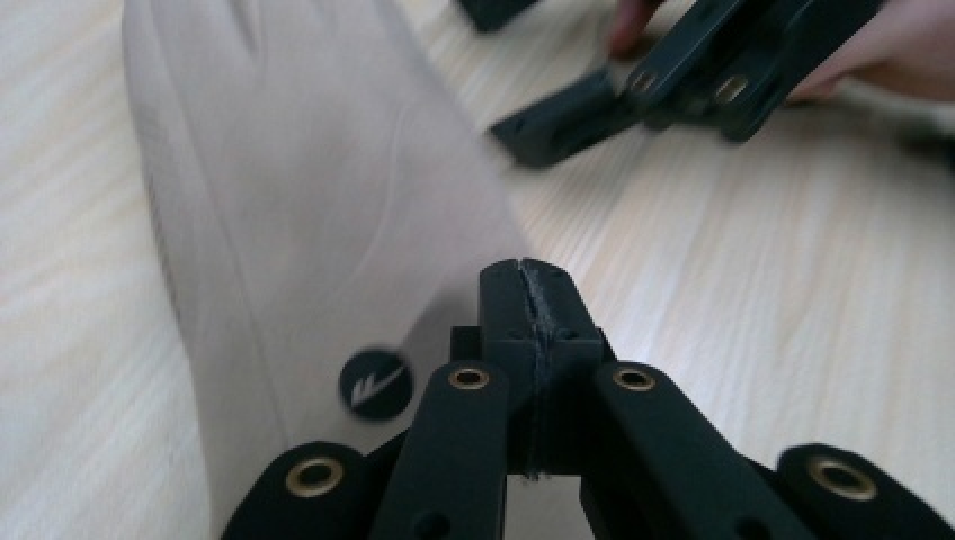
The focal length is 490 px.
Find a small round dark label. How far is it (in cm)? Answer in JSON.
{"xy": [377, 388], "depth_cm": 11.6}
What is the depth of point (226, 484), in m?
0.12
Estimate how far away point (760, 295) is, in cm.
16.8
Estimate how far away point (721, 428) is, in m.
0.14
